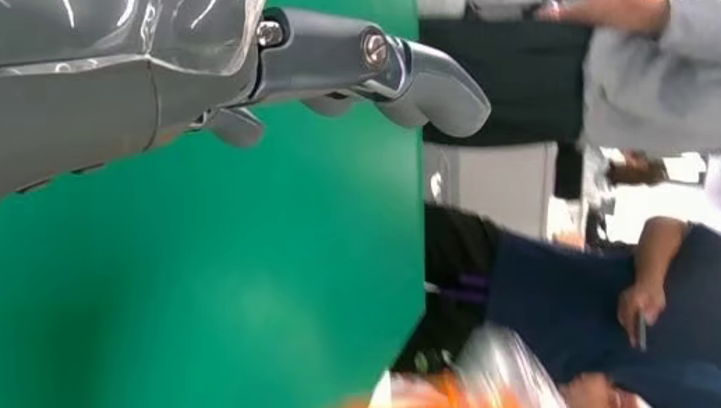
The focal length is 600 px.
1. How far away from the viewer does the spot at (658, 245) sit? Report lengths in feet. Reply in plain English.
Measured from the camera, the spot at (658, 245) is 4.5 feet away.
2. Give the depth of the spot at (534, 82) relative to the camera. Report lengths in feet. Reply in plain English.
The z-distance from the camera to the spot at (534, 82) is 3.8 feet.
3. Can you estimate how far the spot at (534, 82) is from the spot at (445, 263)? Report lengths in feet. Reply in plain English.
The 3D distance between the spot at (445, 263) and the spot at (534, 82) comes to 1.6 feet.
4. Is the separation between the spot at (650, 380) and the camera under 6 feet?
yes
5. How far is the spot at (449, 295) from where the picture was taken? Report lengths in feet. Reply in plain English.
Measured from the camera, the spot at (449, 295) is 4.8 feet away.
